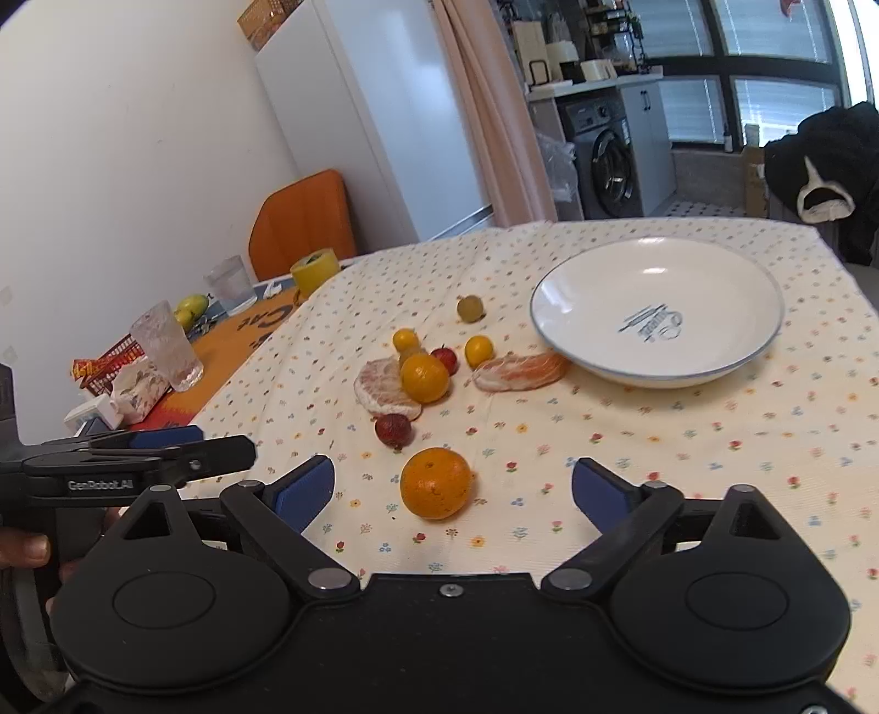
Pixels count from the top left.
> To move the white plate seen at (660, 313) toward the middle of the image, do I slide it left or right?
left
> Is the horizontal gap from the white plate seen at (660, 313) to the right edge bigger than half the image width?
no
